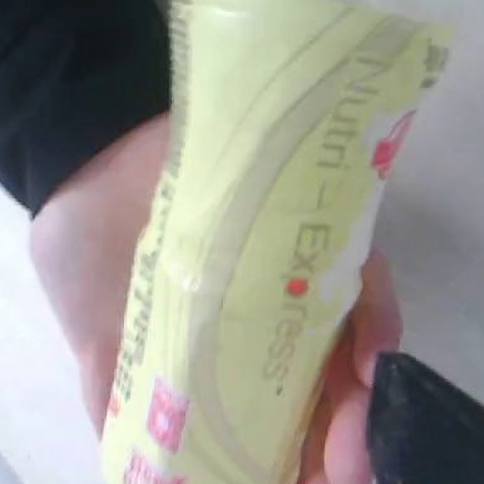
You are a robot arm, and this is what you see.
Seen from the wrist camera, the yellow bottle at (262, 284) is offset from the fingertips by 1.8 cm to the right.
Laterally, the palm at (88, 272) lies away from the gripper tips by 3.0 cm to the left.
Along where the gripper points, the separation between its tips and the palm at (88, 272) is 8.6 cm.
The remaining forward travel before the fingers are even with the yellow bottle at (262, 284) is 2.5 cm.
